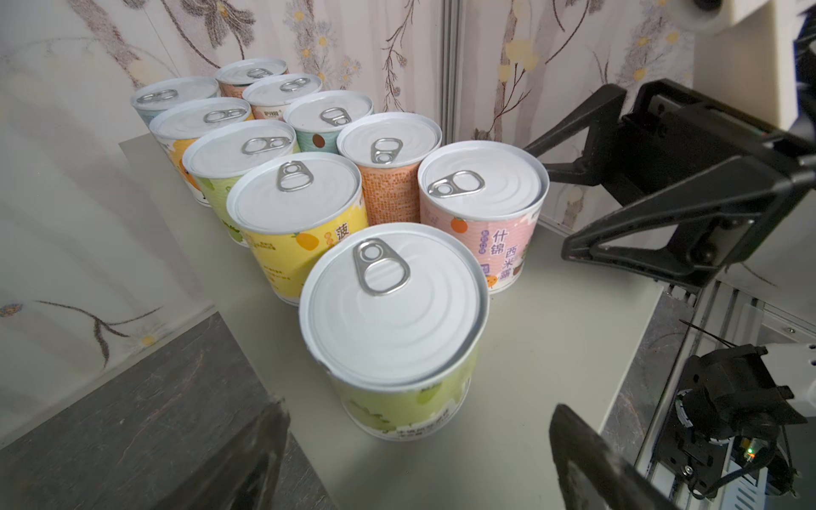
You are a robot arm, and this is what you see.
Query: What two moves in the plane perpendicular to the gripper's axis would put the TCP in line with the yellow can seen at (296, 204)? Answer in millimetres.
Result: left: 65, up: 39
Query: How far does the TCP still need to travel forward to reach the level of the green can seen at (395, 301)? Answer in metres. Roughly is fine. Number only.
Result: 0.03
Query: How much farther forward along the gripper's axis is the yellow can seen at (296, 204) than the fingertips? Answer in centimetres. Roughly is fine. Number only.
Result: 9
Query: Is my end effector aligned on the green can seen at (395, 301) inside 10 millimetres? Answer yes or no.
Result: no
